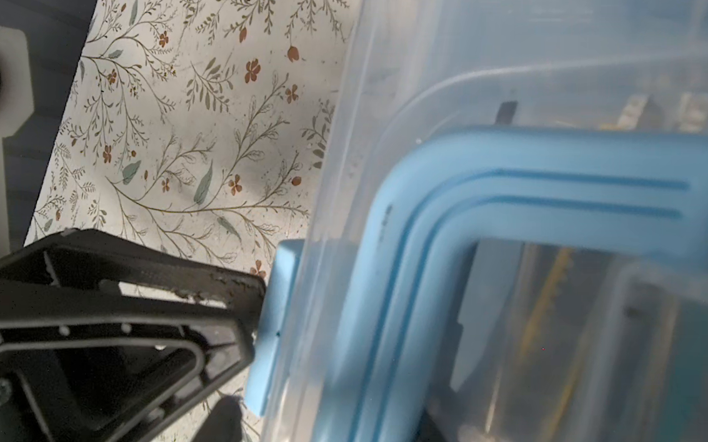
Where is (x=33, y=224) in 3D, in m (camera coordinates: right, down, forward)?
(-0.401, 0.004, 0.496)

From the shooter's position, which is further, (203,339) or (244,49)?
(244,49)

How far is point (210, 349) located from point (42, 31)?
52.2cm

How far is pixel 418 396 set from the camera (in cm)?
8.4

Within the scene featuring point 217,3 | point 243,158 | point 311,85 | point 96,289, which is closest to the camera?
point 96,289

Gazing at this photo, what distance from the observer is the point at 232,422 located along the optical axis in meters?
0.09

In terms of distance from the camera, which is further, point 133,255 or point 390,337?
point 133,255

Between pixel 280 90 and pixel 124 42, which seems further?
pixel 124 42

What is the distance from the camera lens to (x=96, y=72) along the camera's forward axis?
0.42m

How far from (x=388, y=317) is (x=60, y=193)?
511 mm

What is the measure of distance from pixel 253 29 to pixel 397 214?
270mm

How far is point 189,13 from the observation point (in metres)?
0.34

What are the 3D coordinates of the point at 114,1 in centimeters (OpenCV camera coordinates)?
(-25.7, -22.0, 41.2)

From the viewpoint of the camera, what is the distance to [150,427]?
0.12m

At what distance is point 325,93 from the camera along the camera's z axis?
26.0 centimetres

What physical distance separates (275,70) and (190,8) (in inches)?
4.95

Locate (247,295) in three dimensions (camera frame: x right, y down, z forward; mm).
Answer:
(-36, 23, 140)

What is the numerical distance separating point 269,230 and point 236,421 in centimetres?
19.9

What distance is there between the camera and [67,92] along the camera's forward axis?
50.0 centimetres

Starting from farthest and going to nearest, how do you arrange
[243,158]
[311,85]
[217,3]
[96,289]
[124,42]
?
[124,42], [217,3], [243,158], [311,85], [96,289]

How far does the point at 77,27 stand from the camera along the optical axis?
474 mm

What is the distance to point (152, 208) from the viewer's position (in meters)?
0.35

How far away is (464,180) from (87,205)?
45.3 centimetres
